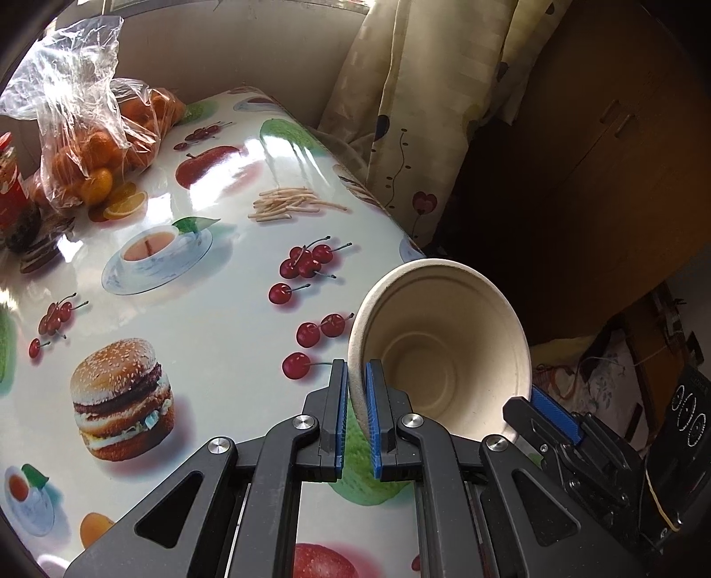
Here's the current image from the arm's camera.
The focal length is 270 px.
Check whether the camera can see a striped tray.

no

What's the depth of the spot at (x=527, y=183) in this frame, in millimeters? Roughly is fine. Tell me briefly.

Somewhere near 619 mm.

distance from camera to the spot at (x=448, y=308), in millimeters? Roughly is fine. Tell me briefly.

Maybe 174 mm.

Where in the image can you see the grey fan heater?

I don't see a grey fan heater.

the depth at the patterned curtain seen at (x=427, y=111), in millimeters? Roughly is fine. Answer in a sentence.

That's 320 mm.

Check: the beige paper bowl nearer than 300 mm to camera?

yes

